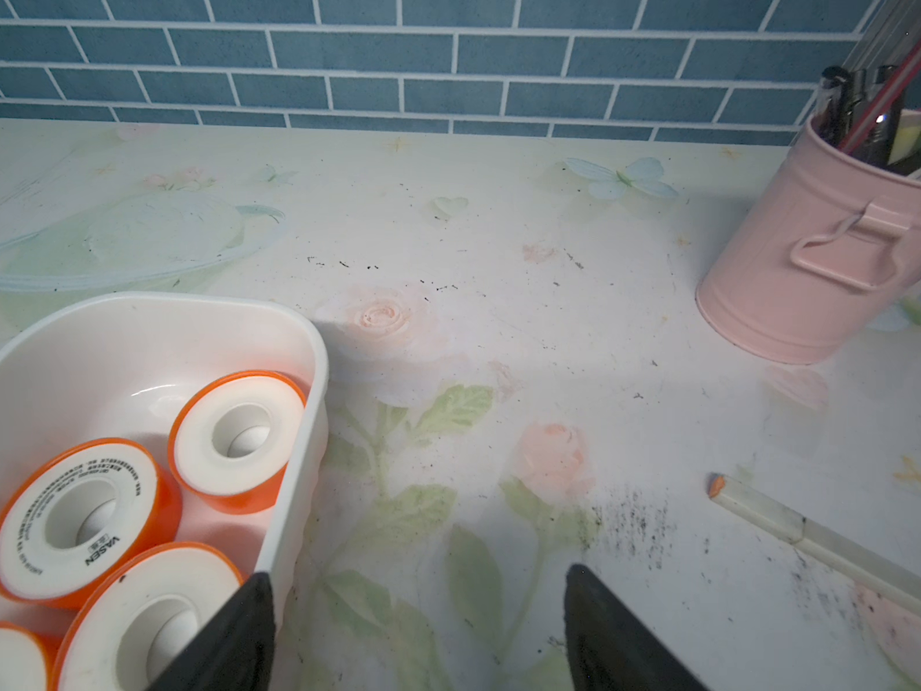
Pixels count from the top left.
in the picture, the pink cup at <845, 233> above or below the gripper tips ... above
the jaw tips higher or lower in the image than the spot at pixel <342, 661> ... higher
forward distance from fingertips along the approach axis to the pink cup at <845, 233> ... 15.2 centimeters
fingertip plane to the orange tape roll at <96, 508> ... 8.6 centimeters
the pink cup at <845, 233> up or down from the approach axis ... up
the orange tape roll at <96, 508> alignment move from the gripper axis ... 16.4 centimeters left, 6.7 centimeters down
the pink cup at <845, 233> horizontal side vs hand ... right
